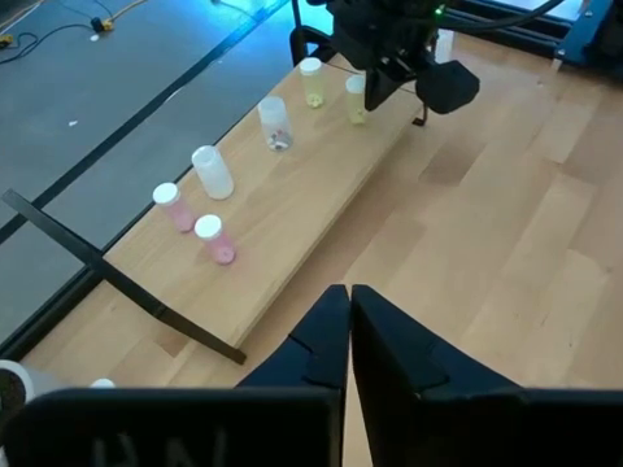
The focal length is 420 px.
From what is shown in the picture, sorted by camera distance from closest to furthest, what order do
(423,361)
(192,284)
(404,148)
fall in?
(423,361) → (192,284) → (404,148)

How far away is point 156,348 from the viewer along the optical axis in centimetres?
46.0

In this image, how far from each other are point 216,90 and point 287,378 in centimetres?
220.2

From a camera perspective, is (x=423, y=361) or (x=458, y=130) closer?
(x=423, y=361)

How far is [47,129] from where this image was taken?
2074 millimetres

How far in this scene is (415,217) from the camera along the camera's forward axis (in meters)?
0.513

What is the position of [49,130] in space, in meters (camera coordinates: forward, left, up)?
(2.066, 1.304, 0.513)

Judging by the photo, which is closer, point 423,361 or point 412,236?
point 423,361

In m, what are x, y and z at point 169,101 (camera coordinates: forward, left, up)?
(2.076, 0.706, 0.653)

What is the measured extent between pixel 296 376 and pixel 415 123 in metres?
0.578

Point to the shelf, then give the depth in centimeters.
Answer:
[317, 183], 50.0 centimeters

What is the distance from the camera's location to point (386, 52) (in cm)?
41.1

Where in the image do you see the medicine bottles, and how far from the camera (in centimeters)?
(214, 243), 42.2 centimeters

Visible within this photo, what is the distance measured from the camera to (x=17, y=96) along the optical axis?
88.52 inches

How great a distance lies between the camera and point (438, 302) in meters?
0.452

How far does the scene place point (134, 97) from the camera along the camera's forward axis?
6.972 ft

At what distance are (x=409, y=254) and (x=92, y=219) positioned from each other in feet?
5.278

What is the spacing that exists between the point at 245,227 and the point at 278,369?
421 mm

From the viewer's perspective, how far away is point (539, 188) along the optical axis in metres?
0.515
